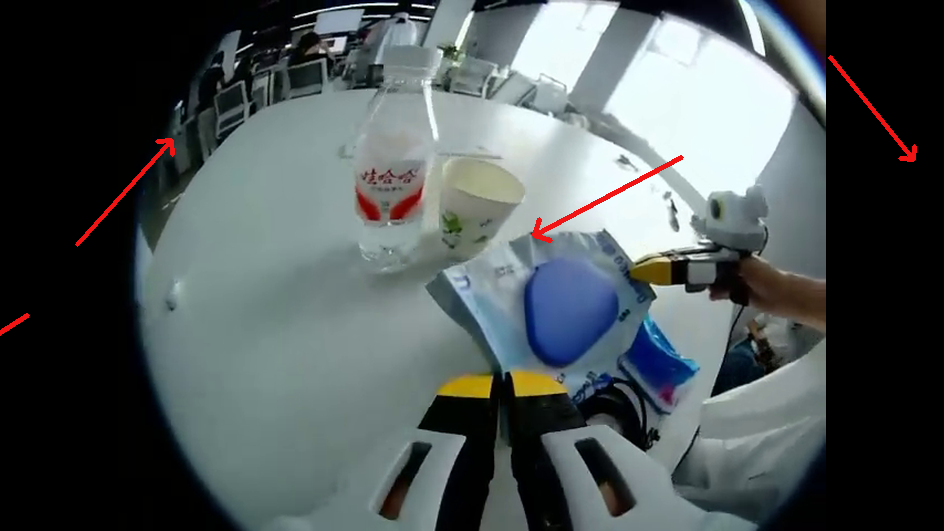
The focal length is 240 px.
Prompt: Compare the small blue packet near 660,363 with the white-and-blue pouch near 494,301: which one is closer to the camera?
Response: The white-and-blue pouch.

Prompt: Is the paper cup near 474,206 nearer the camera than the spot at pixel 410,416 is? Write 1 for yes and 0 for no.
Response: 0

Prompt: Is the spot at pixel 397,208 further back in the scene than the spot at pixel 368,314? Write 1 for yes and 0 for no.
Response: 0

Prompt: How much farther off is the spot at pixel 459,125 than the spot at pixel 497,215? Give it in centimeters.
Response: 28.5 cm.

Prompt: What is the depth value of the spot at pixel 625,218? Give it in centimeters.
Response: 45.5 cm.

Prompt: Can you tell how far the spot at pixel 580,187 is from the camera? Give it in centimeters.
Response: 46.0 cm.

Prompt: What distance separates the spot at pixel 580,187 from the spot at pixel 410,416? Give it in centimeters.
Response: 49.7 cm.

